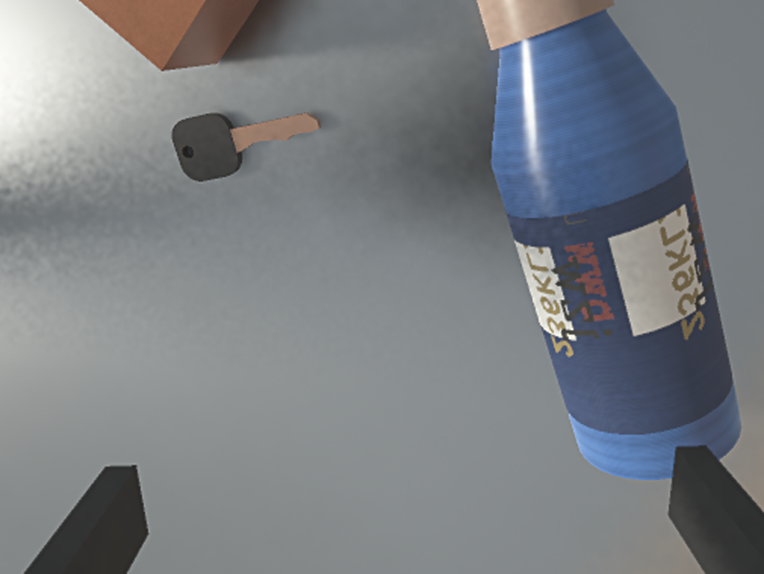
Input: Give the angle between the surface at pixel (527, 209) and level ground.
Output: about 48°
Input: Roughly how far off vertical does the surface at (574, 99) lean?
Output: about 68°
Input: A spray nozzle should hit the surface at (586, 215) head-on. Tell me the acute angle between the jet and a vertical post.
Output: about 10°
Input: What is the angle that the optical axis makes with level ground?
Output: about 65°
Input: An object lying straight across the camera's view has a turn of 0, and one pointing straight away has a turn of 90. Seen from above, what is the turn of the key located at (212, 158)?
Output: about 13°
